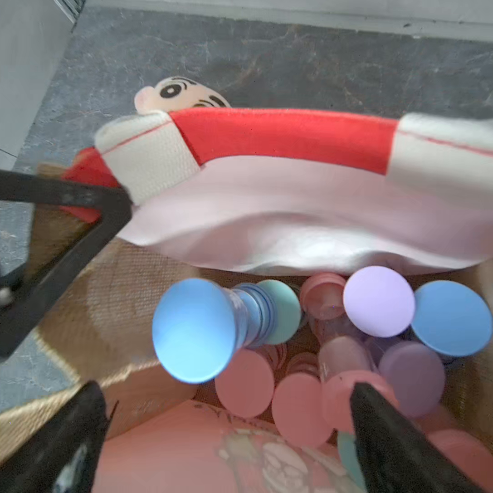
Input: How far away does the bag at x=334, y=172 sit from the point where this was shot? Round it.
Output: 0.13 meters
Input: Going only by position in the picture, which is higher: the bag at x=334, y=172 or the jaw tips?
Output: the bag at x=334, y=172
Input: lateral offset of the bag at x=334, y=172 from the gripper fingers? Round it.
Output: 0.04 meters to the right
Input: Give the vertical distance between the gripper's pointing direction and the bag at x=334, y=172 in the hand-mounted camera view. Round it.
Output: 0.05 meters up
